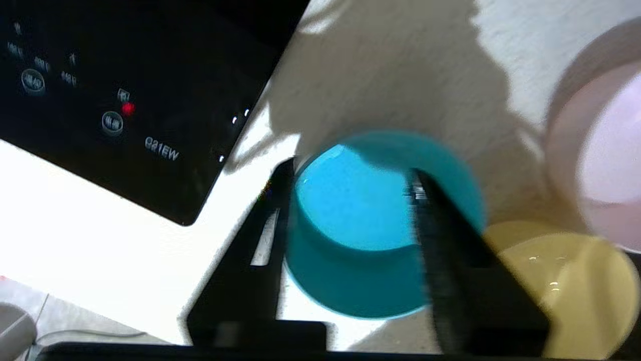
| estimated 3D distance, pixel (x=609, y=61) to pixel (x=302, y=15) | 202mm. |
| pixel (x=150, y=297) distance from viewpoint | 246mm. |
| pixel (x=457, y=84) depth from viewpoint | 209mm. |
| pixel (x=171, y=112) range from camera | 196mm. |
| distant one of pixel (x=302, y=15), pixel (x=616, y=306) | Pixel (x=616, y=306). |
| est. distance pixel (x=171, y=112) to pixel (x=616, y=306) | 322mm. |
